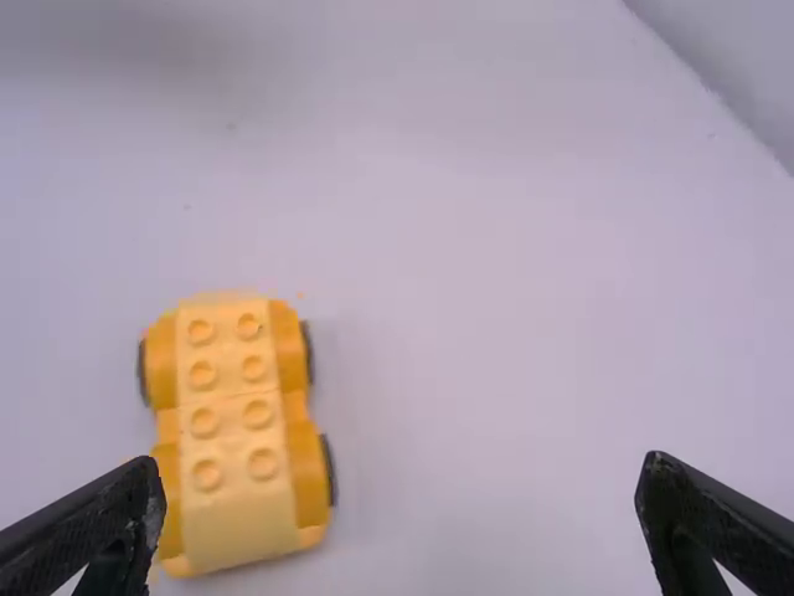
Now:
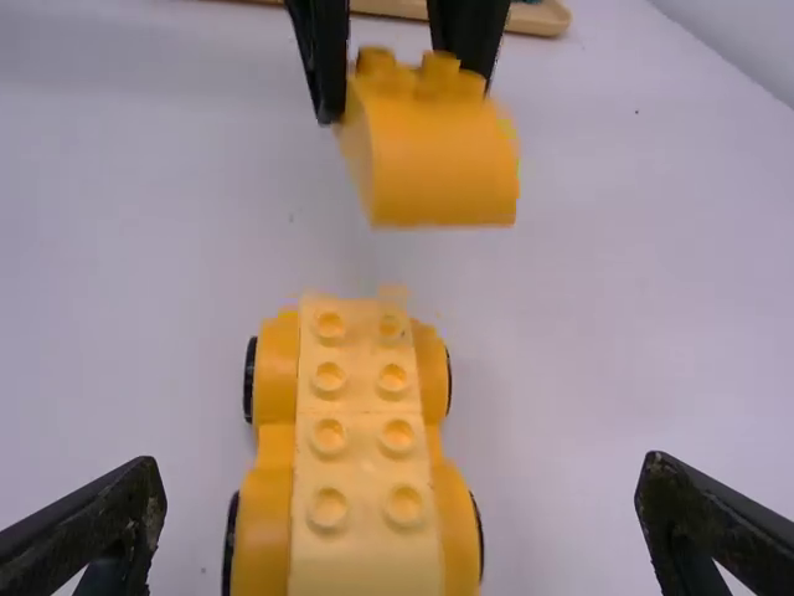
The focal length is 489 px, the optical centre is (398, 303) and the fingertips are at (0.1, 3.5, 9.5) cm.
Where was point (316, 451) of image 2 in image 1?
[194, 434]
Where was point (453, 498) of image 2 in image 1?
[304, 447]
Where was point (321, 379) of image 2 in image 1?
[195, 376]
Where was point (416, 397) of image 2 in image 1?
[273, 377]
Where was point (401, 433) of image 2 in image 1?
[261, 409]
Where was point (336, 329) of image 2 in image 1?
[205, 334]
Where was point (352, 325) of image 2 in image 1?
[218, 328]
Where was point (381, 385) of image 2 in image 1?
[243, 374]
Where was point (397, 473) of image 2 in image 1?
[257, 440]
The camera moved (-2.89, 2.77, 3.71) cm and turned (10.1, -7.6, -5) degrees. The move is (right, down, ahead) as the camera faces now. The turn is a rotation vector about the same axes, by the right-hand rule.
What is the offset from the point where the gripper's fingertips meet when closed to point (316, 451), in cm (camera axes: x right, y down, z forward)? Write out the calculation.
Same point in image 1: (194, 434)
Lens distortion: small
Corrected for the turn = (194, 434) rotated by (-10.1, 7.6, 5) degrees = (242, 507)
Parallax in x = 242 - 316 = -74 px
Pixels from centre = 242 - 398 = -156 px
Depth = (focal length * move right - pixels from centre * move ahead) / parallax = (489 * (-2.89) - (-156) * 3.71) / (-74) = (-1413.21 - (-578.76)) / (-74) = -834.45 / (-74) = 11.3 cm
Right of the camera = (x - centre x) * depth / focal length = (316 - 398) * 11.3 / 489 = -1.9 cm
Down from the camera = (y - centre y) * depth / focal length = (451 - 303) * 11.3 / 489 = 3.4 cm
From the fingertips = (right, down, depth) - fingertips = (-1.9, 3.4, 11.3) - (0.1, 3.5, 9.5) = (-2.0, -0.1, 1.8) cm
Would the fingertips close on that exact spot? no
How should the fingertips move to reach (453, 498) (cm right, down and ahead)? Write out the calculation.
Same point in image 1: (304, 447)
Lens distortion: small
Corrected for the turn = (304, 447) rotated by (-10.1, 7.6, 5) degrees = (349, 536)
Parallax in x = 349 - 453 = -104 px
Pixels from centre = 349 - 398 = -49 px
Depth = (focal length * move right - pixels from centre * move ahead) / parallax = (489 * (-2.89) - (-49) * 3.71) / (-104) = (-1413.21 - (-181.79)) / (-104) = -1231.42 / (-104) = 11.8 cm
Right of the camera = (x - centre x) * depth / focal length = (453 - 398) * 11.8 / 489 = 1.3 cm
Down from the camera = (y - centre y) * depth / focal length = (498 - 303) * 11.8 / 489 = 4.7 cm
From the fingertips = (right, down, depth) - fingertips = (1.3, 4.7, 11.8) - (0.1, 3.5, 9.5) = (1.2, 1.2, 2.3) cm
Would the fingertips close on that exact spot? no
